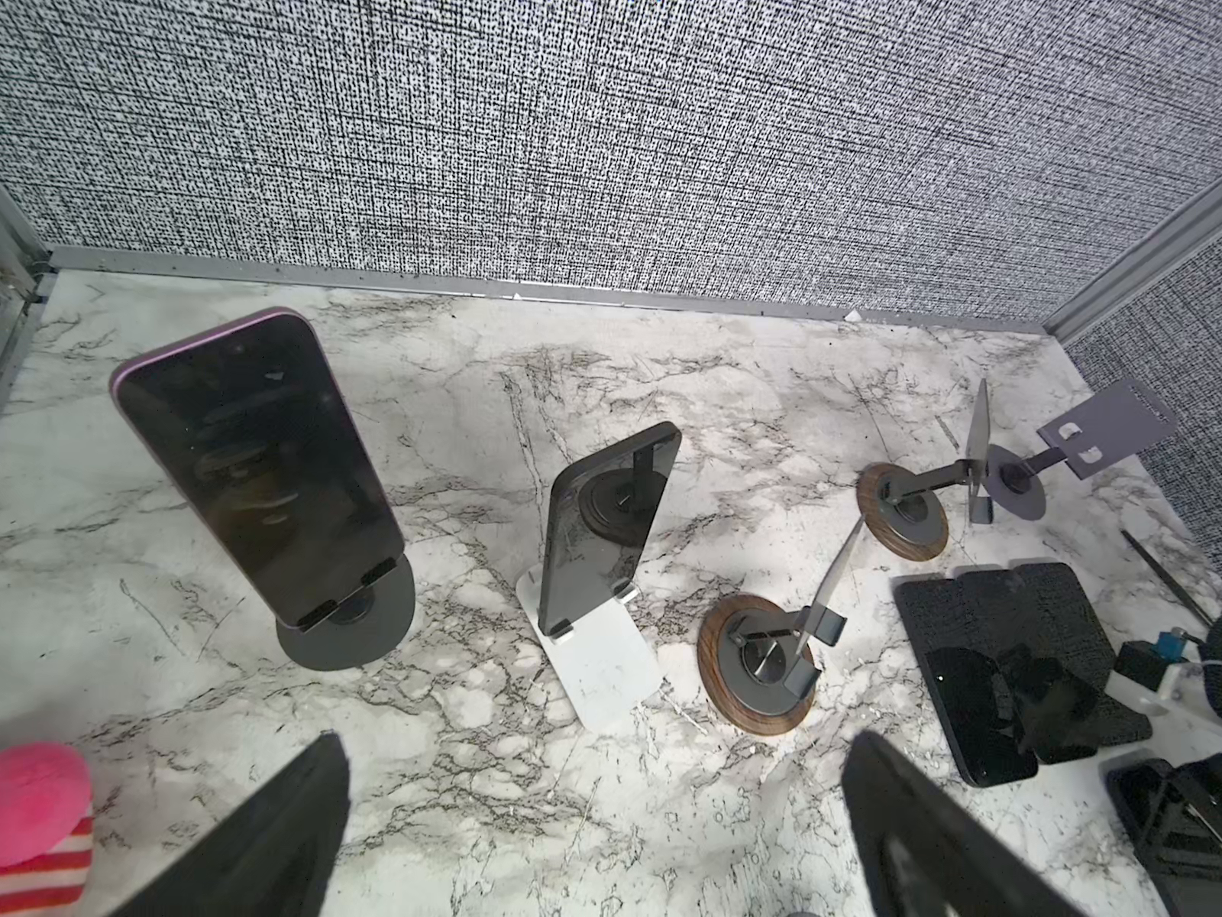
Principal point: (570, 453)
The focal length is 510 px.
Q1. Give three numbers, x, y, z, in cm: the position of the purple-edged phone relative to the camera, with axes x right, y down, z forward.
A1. (-14.5, -2.4, 20.5)

